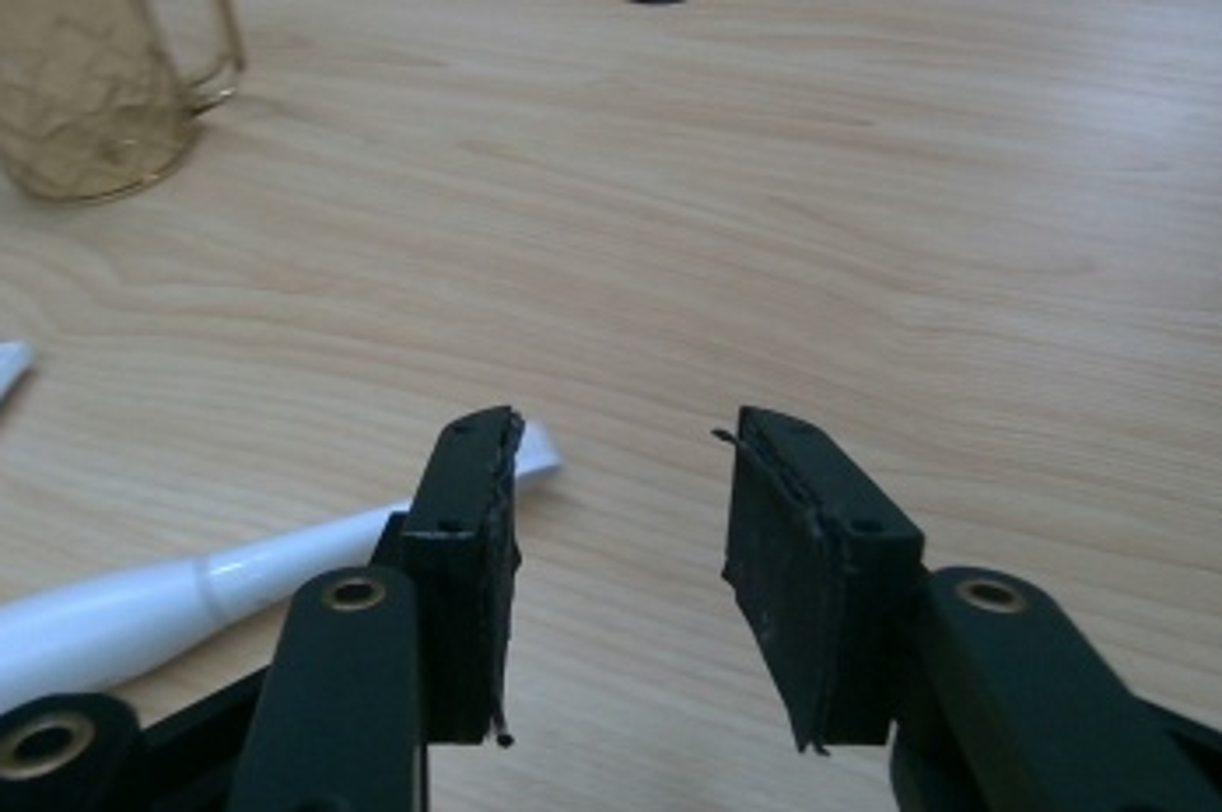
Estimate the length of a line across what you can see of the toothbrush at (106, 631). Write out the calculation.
True span ≈ 2.3 cm
Opposite edges: (87, 582), (125, 680)
Apparent span = √((125 − 87)² + (680 − 582)²) = 105 px
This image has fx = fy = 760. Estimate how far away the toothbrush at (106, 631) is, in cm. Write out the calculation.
Distance from the camera = focal length × true span ÷ apparent span = 760 × 2.3 ÷ 105 = 16.6 cm
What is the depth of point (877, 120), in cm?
28.3
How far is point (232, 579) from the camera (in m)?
0.17
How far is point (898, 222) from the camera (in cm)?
24.6
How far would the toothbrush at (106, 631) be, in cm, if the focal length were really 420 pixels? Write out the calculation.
Distance from the camera = focal length × true span ÷ apparent span = 420 × 2.3 ÷ 105 = 9.2 cm
